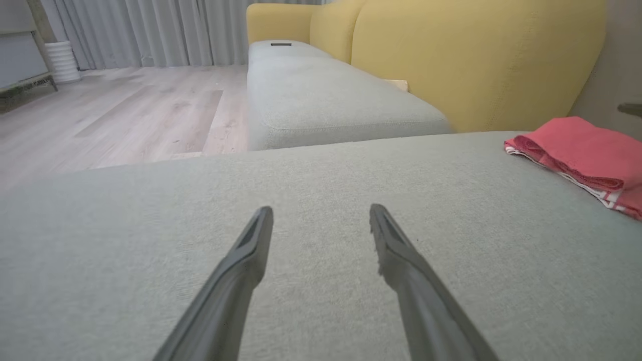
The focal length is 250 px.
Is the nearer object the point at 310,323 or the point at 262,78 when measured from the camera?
the point at 310,323

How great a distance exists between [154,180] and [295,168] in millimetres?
181

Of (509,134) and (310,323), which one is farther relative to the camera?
(509,134)

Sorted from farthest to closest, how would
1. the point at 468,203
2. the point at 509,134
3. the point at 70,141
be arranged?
the point at 70,141
the point at 509,134
the point at 468,203

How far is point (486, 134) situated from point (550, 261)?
0.37 metres

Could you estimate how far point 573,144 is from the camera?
33.8 centimetres

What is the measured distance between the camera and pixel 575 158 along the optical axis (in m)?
0.32

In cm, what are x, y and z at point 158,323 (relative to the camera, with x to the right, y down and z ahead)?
(-11.0, 9.0, 16.2)

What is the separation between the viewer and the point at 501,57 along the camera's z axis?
582 mm

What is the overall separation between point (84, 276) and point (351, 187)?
0.26m

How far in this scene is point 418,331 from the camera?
2.48 inches

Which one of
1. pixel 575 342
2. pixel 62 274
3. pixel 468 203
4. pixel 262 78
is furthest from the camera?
pixel 262 78

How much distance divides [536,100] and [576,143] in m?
0.37

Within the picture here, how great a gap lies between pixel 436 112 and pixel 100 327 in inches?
31.48

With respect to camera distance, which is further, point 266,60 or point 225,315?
point 266,60

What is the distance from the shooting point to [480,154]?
386 mm

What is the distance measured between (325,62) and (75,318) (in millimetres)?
1286

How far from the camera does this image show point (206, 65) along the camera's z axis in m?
3.12

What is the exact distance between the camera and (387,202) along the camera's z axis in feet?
0.88

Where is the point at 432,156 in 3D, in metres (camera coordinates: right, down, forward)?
(0.169, -0.052, 0.371)

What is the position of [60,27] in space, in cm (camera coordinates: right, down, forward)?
(-288.9, -181.6, 250.0)

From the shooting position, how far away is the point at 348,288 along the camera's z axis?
187mm

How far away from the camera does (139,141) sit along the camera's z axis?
1.26 meters
